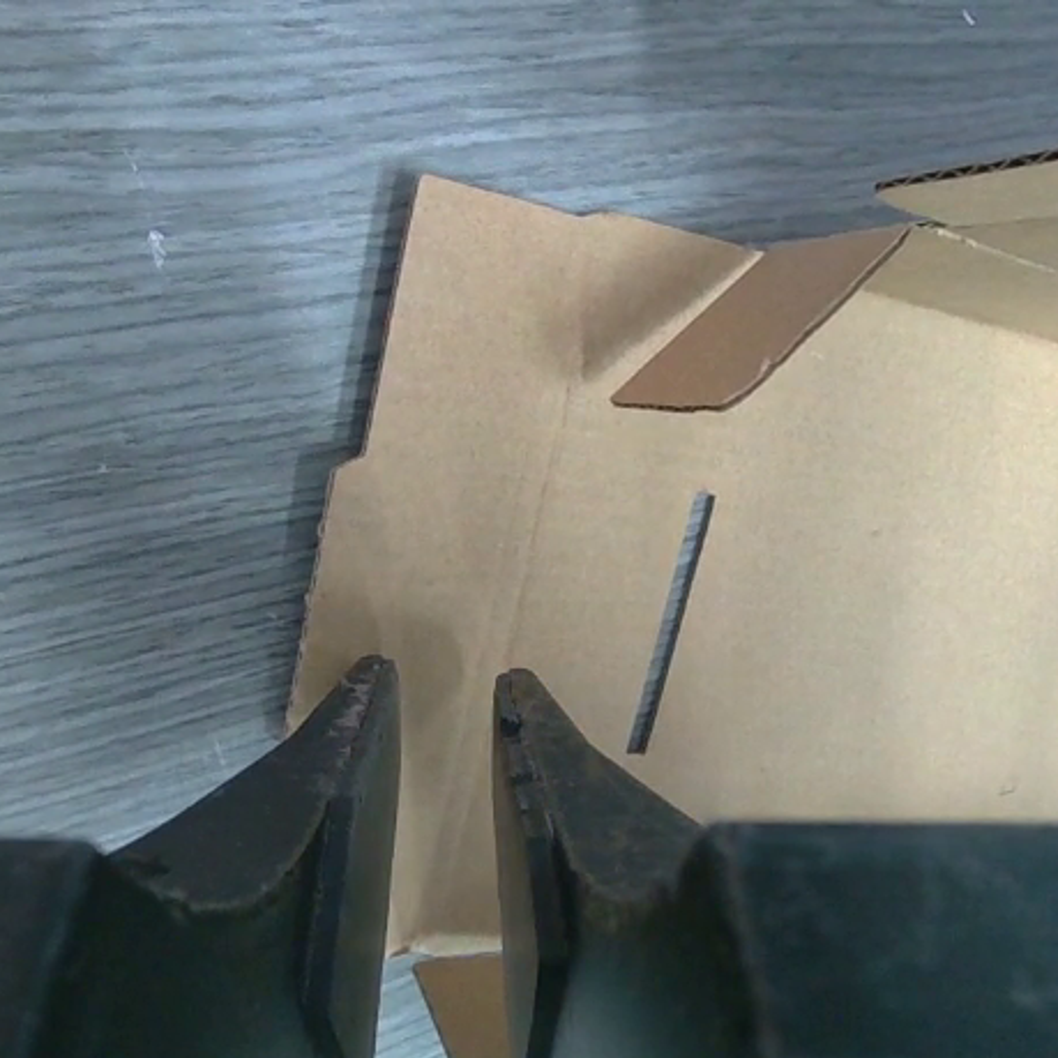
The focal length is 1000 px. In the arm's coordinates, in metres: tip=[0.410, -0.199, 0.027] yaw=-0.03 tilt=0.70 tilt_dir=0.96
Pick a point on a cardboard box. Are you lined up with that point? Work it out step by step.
Cardboard box: at (1043, 416)
Where the gripper would land if lowered straight down: (418, 659)
Gap right in the picture ≈ 0.134 m
Gap up in the picture ≈ 0.030 m
Picture right, in the arm's axes = (cos(yaw), sin(yaw)) = (cos(-0.03), sin(-0.03)) = (1.000, -0.030)
Picture up, in the arm's axes = (-sin(yaw), cos(yaw)) = (0.030, 1.000)
Move = gap right * picture right + gap up * picture up = 0.134 * (1.000, -0.030) + 0.030 * (0.030, 1.000) = (0.135, 0.026) m
New position = tip + move = (0.410, -0.199) + (0.135, 0.026) = (0.545, -0.173) m
Length of the move = sqrt(0.135^2 + 0.026^2) = 0.137 m
Lined up (within 0.02 m)? 0.137 >= 0.02, so no
